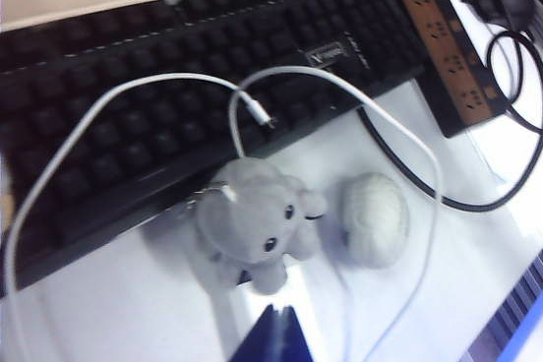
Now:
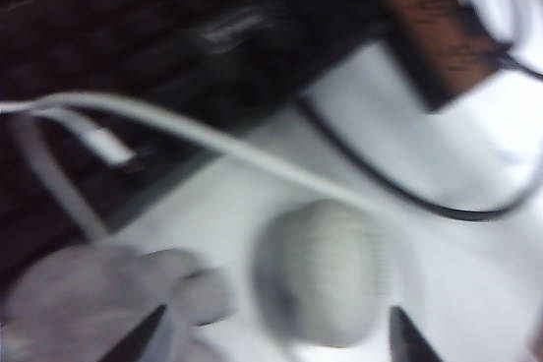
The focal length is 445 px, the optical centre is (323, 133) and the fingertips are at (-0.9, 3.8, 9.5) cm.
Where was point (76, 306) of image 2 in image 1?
[262, 179]
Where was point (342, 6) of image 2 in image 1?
[399, 51]
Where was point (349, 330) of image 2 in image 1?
[388, 252]
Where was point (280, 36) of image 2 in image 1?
[355, 64]
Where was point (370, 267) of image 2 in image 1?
[402, 215]
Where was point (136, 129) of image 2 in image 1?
[272, 105]
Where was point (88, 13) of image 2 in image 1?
[252, 29]
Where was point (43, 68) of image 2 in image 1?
[228, 59]
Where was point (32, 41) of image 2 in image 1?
[223, 41]
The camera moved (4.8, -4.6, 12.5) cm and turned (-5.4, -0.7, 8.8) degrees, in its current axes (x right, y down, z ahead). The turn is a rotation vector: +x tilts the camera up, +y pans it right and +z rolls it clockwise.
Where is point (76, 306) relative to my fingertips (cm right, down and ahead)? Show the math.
Same point in image 1: (262, 179)
Lens distortion: small
With the camera's turn undone = (262, 179) rotated by (5.4, 0.7, -8.8) degrees = (272, 145)
Disparity in x = 272 − 76 = 196 px
Pixels from centre = 272 − 323 = -51 px
Depth = (focal length × move right − pixels from centre × move ahead) ÷ disparity = (445 × 4.8 − (-51) × 12.5) ÷ 196 = (2136 − (-637.5)) ÷ 196 = 2773.5 ÷ 196 = 14.2 cm
Right of the camera = (x − centre x) × depth ÷ focal length = (76 − 323) × 14.2 ÷ 445 = -7.9 cm
Down from the camera = (y − centre y) × depth ÷ focal length = (306 − 133) × 14.2 ÷ 445 = 5.5 cm
From the fingertips = (right, down, depth) − fingertips = (-7.9, 5.5, 14.2) − (-0.9, 3.8, 9.5) = (-7.0, 1.7, 4.7) cm
If I closed now, would that point be between the fingertips? no
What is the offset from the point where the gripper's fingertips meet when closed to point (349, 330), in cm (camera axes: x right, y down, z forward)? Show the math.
Same point in image 1: (388, 252)
Lens distortion: small
With the camera's turn undone = (388, 252) rotated by (5.4, 0.7, -8.8) degrees = (406, 197)
Disparity in y = 197 − 330 = -133 px
Pixels from centre = 197 − 133 = 64 px
Depth = (focal length × move down − pixels from centre × move ahead) ÷ disparity = (445 × (-4.6) − 64 × 12.5) ÷ (-133) = (-2047 − 800) ÷ (-133) = -2847 ÷ (-133) = 21.4 cm
Right of the camera = (x − centre x) × depth ÷ focal length = (349 − 323) × 21.4 ÷ 445 = 1.3 cm
Down from the camera = (y − centre y) × depth ÷ focal length = (330 − 133) × 21.4 ÷ 445 = 9.5 cm
From the fingertips = (right, down, depth) − fingertips = (1.3, 9.5, 21.4) − (-0.9, 3.8, 9.5) = (2.2, 5.7, 11.9) cm
If I closed now, would that point be between the fingertips? no
